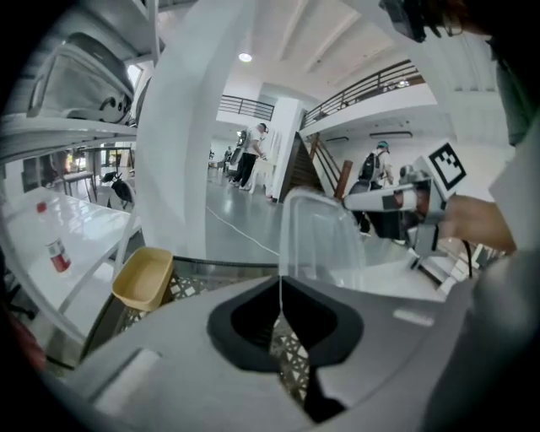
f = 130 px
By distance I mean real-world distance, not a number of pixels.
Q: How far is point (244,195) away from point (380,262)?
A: The distance is about 244.4 centimetres.
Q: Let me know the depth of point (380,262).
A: It's roughly 121.1 centimetres from the lens.
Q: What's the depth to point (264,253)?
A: Somewhere near 100.1 centimetres.
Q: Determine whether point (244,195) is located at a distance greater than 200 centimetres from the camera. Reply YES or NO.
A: YES
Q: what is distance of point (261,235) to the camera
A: Approximately 124.5 centimetres.
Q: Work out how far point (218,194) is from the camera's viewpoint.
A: Somewhere near 212.9 centimetres.
